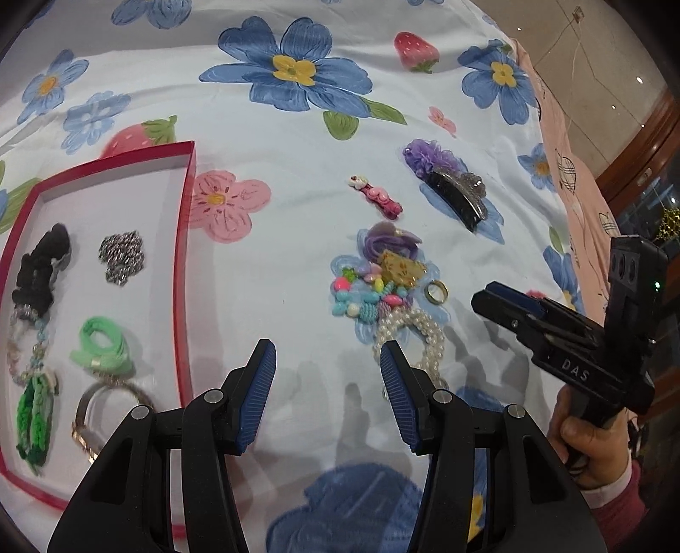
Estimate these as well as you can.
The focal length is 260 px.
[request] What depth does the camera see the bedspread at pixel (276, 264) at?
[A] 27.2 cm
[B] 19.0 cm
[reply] B
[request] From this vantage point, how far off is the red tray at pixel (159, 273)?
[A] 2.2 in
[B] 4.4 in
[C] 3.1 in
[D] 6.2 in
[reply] D
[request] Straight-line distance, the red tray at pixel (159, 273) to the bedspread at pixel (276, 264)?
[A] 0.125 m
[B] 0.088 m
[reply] B
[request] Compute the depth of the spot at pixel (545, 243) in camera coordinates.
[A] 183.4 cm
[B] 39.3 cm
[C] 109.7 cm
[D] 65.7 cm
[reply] B
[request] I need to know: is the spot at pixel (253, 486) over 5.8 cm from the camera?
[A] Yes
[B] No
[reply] A
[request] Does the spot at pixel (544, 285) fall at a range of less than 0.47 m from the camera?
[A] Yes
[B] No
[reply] A
